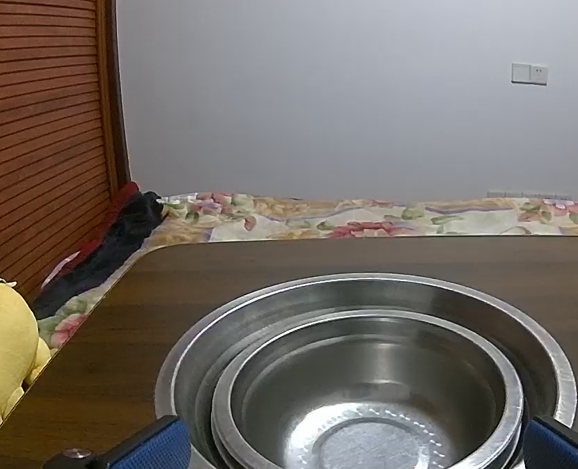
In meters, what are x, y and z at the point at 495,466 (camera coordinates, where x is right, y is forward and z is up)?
(0.072, 0.160, -0.082)

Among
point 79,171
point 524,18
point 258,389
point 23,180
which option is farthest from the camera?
point 524,18

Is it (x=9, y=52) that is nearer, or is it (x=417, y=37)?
(x=9, y=52)

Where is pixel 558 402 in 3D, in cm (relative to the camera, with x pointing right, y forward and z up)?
(9.8, 16.4, -6.1)

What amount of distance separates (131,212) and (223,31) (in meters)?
1.112

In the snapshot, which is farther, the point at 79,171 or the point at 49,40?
the point at 79,171

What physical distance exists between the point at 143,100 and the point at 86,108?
3.451ft

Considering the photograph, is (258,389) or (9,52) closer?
(258,389)

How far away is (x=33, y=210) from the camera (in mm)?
1000

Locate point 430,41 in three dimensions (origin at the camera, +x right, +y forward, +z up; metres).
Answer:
(0.553, 1.978, 0.812)

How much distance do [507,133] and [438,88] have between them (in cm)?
35.6

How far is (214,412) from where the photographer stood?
203 mm

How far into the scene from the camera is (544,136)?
2017mm

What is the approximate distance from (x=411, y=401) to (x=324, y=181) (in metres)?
2.008

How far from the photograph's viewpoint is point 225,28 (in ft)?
6.795

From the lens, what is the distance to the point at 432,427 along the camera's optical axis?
0.745 feet

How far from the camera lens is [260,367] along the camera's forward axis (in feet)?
0.781

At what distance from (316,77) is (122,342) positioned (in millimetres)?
1883

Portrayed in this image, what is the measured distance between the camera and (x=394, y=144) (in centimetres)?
213.4

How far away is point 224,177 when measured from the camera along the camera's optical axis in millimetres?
2281

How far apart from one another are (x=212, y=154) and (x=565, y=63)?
1585 millimetres

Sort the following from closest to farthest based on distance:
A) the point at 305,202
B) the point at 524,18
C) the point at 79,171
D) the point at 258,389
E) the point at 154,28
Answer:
the point at 258,389, the point at 79,171, the point at 305,202, the point at 524,18, the point at 154,28

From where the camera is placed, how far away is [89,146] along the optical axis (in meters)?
1.243
